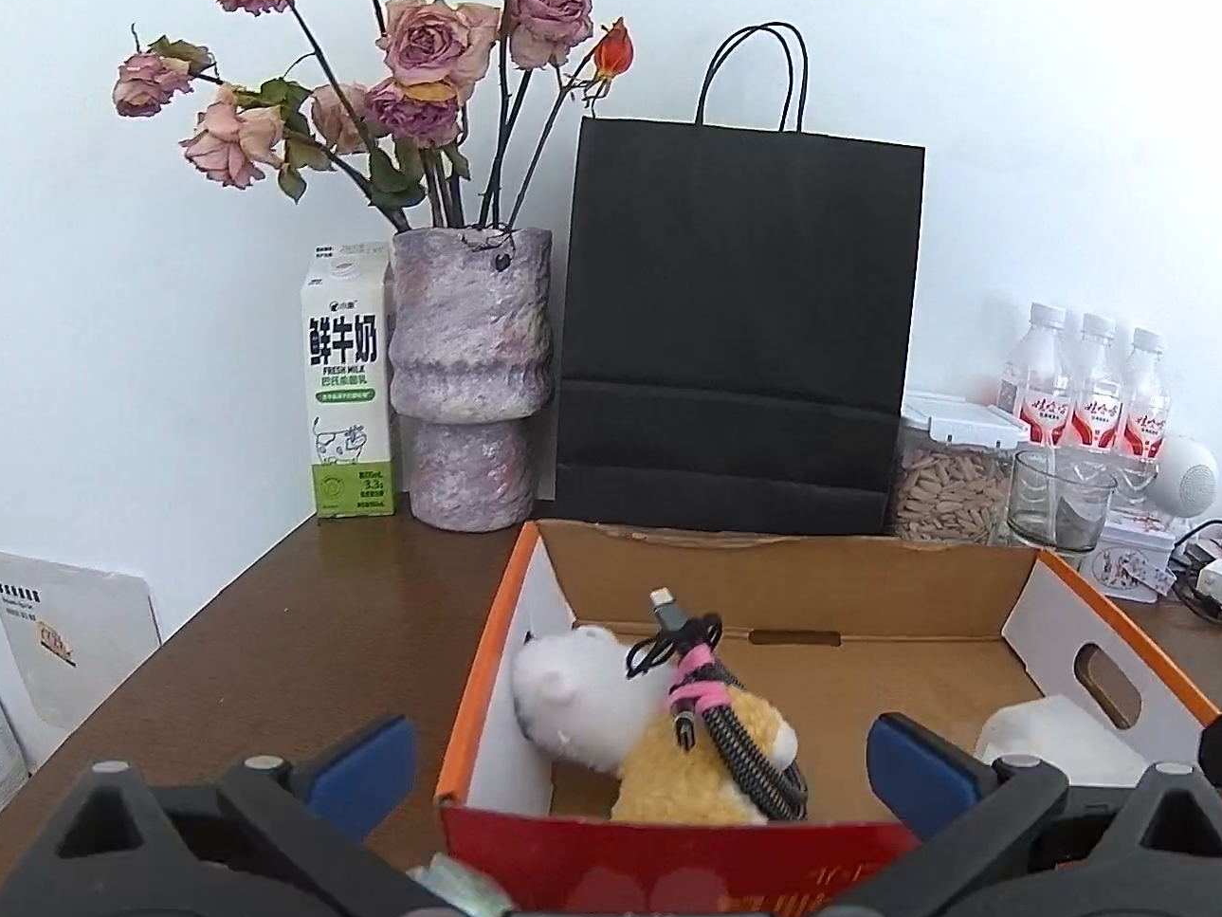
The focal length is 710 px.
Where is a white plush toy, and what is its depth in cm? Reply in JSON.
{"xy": [582, 712], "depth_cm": 26.9}
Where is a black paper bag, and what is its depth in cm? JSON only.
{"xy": [740, 266], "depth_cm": 47.7}
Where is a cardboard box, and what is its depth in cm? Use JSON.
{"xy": [846, 631], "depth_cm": 43.8}
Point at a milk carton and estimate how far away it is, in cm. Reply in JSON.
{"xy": [345, 297], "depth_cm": 51.5}
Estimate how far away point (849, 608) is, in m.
0.431
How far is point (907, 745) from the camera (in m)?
0.119
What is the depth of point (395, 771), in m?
0.121
